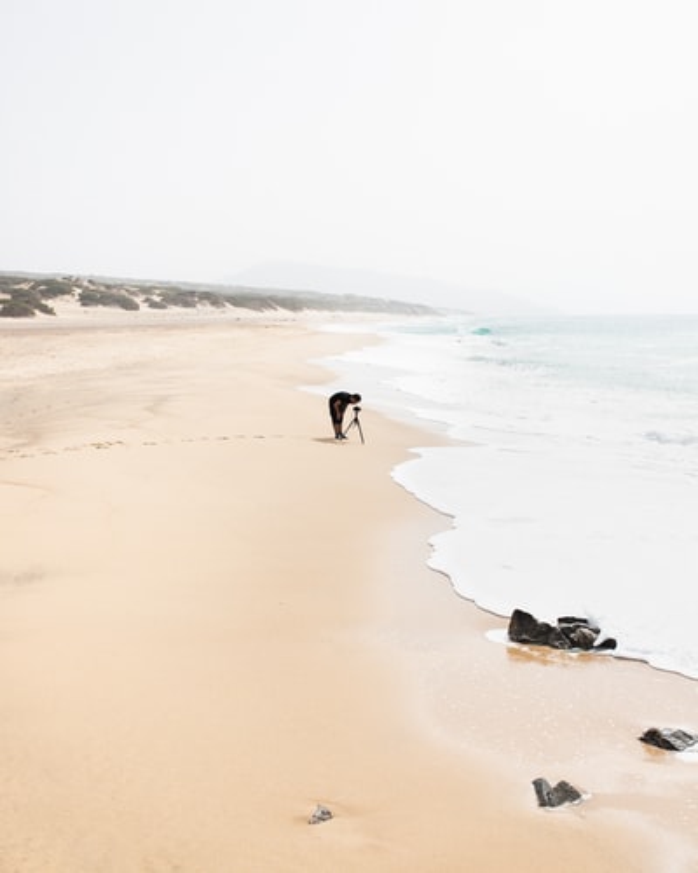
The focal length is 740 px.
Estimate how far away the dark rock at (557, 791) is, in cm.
352.9
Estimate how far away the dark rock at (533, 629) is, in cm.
548.4
